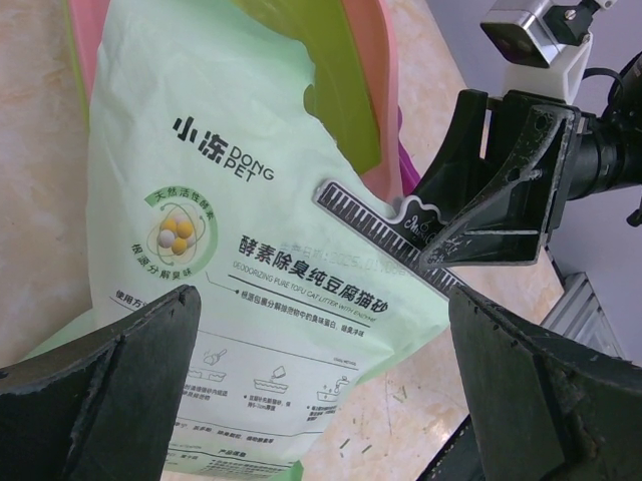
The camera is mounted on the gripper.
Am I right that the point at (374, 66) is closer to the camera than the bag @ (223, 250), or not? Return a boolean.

False

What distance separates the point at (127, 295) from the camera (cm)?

21.6

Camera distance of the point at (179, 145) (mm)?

221

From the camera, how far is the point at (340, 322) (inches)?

12.0

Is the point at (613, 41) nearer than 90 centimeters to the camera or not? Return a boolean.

True

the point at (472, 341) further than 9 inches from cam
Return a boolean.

False

